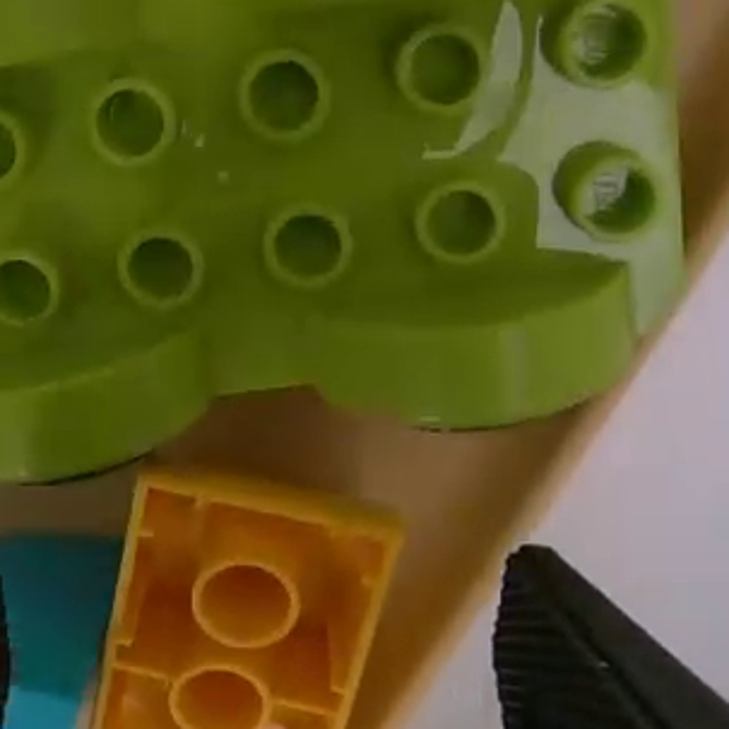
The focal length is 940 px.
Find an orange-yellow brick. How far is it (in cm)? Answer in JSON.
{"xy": [217, 708], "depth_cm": 12.2}
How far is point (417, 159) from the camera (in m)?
0.097
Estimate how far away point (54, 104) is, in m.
0.098
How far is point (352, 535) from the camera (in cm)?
10.9
